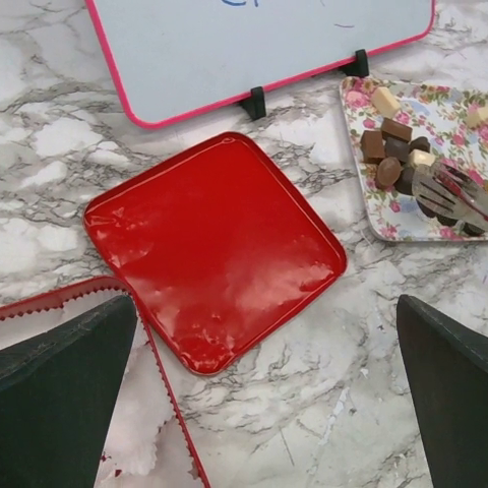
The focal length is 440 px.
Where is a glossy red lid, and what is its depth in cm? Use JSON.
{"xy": [207, 233], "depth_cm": 40.4}
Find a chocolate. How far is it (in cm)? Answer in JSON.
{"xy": [372, 139], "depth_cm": 48.7}
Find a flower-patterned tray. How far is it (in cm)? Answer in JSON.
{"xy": [435, 106], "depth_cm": 56.0}
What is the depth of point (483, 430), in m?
0.09
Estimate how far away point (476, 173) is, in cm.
53.2
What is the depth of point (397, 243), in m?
0.46
